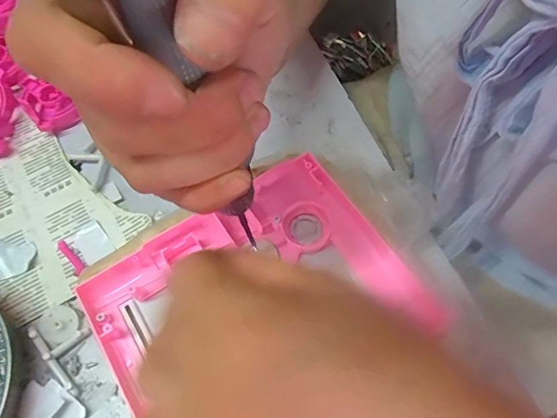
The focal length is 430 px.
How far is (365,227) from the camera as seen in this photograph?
0.27 m

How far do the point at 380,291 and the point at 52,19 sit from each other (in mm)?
206

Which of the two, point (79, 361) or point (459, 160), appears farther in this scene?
point (79, 361)

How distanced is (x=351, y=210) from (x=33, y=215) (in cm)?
22.5

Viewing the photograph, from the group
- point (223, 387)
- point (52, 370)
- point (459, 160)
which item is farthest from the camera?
point (52, 370)

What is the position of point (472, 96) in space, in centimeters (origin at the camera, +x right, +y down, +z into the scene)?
(9.3, -5.4, 20.8)

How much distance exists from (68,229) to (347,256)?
19.4 centimetres

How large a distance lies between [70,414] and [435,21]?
0.31 meters

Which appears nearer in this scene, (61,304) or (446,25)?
(446,25)

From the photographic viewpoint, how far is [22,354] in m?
0.26

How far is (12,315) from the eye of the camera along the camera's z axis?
0.28m

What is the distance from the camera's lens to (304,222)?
0.27 m

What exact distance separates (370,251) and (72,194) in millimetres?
216

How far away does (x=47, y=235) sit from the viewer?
11.79 inches

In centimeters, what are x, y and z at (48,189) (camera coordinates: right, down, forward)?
(-17.0, -1.5, 31.7)

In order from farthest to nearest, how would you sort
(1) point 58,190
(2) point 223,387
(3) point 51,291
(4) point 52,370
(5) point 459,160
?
(1) point 58,190
(3) point 51,291
(4) point 52,370
(5) point 459,160
(2) point 223,387

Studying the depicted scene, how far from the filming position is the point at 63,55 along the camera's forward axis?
10.5cm

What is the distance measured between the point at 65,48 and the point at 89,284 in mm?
167

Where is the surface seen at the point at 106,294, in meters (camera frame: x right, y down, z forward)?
(-0.098, 0.049, 0.245)

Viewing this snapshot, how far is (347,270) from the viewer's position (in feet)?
0.85

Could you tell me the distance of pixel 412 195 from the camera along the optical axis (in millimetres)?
273

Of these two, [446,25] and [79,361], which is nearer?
[446,25]

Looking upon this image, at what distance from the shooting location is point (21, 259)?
0.954ft
